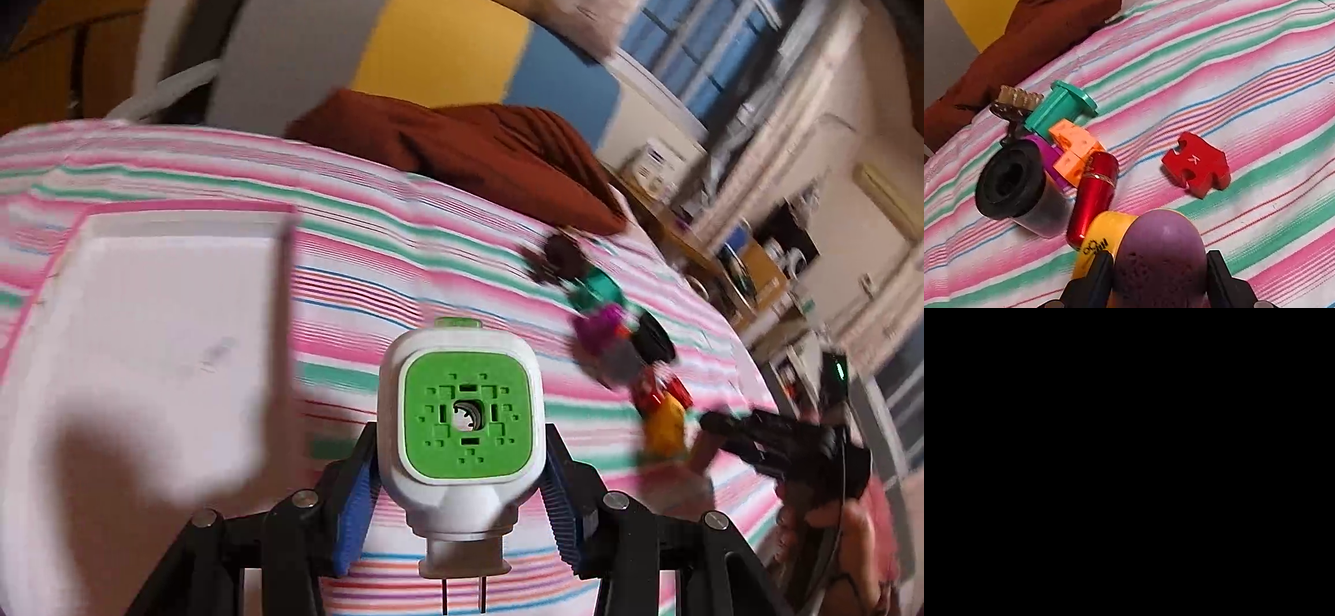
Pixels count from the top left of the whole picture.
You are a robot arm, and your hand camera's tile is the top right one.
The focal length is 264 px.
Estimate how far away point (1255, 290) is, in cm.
13.1
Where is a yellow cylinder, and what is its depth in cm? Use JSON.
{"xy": [1103, 234], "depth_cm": 14.9}
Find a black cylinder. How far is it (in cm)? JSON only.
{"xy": [1013, 187], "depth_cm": 15.3}
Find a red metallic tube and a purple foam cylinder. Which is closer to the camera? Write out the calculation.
Red metallic tube: at (1095, 196), depth: about 17.6 cm
Purple foam cylinder: at (1159, 277), depth: about 10.1 cm
Depths: 10.1 < 17.6
Answer: purple foam cylinder
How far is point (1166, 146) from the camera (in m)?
0.200
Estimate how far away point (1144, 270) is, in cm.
10.2
